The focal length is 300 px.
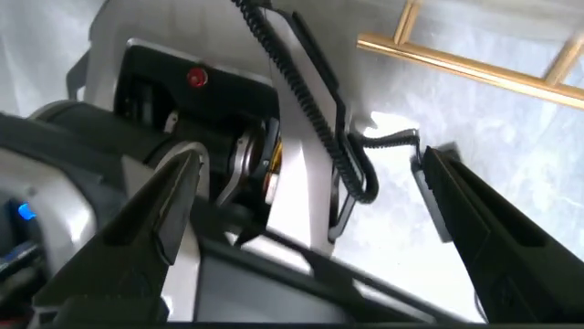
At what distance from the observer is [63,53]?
77.9 cm

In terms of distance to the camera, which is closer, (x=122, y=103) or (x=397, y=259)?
(x=122, y=103)

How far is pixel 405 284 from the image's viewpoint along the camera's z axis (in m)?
0.847

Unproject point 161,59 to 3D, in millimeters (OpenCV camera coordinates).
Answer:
(-218, -174, 499)

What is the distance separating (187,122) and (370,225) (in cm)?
51.5

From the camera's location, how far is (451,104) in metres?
0.573

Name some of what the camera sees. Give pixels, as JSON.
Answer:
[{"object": "gold handle", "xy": [465, 62]}]

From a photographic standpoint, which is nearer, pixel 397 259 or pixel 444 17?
pixel 444 17

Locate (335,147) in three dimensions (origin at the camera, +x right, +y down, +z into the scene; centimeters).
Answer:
(6.6, -2.4, 44.4)

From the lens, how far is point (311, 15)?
0.573 m

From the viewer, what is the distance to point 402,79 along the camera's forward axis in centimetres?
58.0

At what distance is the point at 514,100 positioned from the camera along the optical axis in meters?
0.537

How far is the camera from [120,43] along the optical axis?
0.510m

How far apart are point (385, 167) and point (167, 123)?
47.1cm

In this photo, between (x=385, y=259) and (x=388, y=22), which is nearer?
(x=388, y=22)

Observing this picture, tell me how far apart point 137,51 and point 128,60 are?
26 mm

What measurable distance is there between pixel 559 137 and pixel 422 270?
0.447m

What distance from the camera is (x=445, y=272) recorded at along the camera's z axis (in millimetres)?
779
